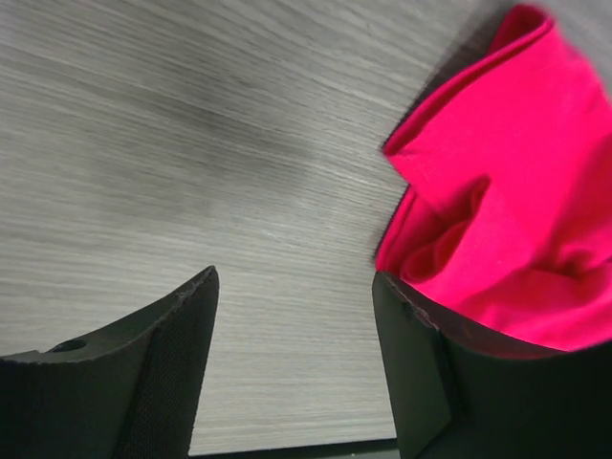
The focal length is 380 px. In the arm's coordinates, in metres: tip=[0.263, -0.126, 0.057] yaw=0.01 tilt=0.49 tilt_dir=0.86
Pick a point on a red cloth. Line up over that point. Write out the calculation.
Red cloth: pixel (500, 231)
Where the gripper would land: (269, 228)
Error right in the image ≈ 0.133 m
Error up in the image ≈ -0.016 m
Image right, in the arm's axes = (cos(yaw), sin(yaw)) = (cos(0.01), sin(0.01)) = (1.000, 0.010)
Image up, in the arm's axes = (-sin(yaw), cos(yaw)) = (-0.010, 1.000)
Move = error right × image right + error up × image up = 0.133 × (1.000, 0.010) + (-0.016) × (-0.010, 1.000) = (0.133, -0.015) m
Target = tip + move = (0.263, -0.126) + (0.133, -0.015) = (0.396, -0.141) m
Length of the move = √(0.133² + (-0.015)²) = 0.134 m
Lined up to begin with (within 0.02 m)? 0.134 ≥ 0.02, so no
